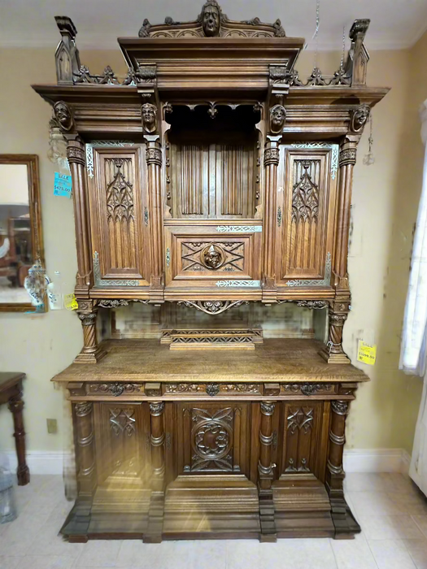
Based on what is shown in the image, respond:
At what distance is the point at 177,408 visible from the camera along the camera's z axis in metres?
1.38

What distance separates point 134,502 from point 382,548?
1357 millimetres

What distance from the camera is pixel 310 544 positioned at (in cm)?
137

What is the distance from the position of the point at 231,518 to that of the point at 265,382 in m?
0.79

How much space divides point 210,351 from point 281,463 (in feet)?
2.41

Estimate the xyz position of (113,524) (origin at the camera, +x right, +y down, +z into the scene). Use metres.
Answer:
(-0.54, 1.31, 1.39)

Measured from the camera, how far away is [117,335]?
69.7 inches

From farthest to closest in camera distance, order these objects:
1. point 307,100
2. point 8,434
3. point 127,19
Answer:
1. point 8,434
2. point 127,19
3. point 307,100

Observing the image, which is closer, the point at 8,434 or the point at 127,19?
the point at 127,19

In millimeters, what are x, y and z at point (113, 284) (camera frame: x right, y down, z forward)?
(-541, -2, 1383)

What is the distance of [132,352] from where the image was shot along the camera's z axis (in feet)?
5.09

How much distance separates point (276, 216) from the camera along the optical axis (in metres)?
1.33

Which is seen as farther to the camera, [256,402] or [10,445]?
[10,445]

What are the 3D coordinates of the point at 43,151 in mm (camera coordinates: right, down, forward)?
(-1084, -848, 1632)

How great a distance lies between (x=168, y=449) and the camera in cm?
141

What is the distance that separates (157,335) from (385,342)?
1604 mm

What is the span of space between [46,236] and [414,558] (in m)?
2.78

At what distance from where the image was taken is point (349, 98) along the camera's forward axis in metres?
1.23

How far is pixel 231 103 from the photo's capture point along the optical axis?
49.9 inches

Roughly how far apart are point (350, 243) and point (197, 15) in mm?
1649

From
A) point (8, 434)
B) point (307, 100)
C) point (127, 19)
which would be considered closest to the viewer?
point (307, 100)

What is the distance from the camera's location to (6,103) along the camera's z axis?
5.27ft

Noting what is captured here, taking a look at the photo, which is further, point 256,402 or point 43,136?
point 43,136
